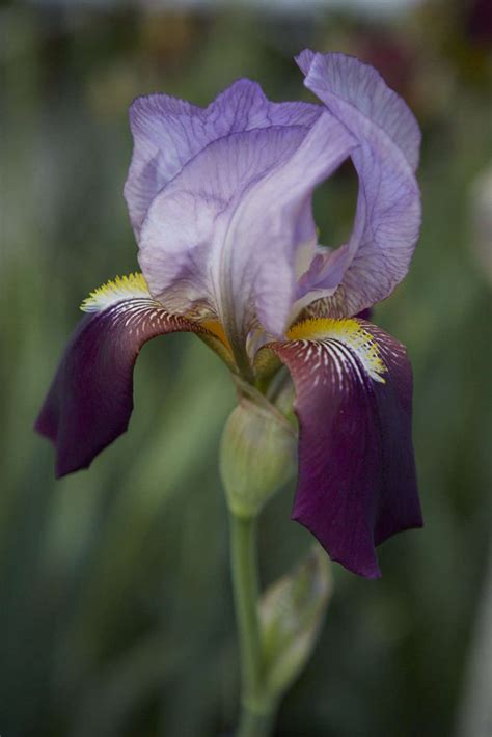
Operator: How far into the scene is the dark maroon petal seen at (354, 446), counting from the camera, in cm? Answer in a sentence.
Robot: It's about 30.2 cm away.
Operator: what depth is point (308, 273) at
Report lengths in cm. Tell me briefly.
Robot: Approximately 33.9 cm.
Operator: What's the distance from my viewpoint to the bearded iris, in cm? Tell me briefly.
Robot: Around 31.9 cm.
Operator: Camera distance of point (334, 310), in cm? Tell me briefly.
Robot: About 34.8 cm.
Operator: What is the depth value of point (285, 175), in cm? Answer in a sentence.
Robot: The camera is 31.9 cm from point (285, 175).
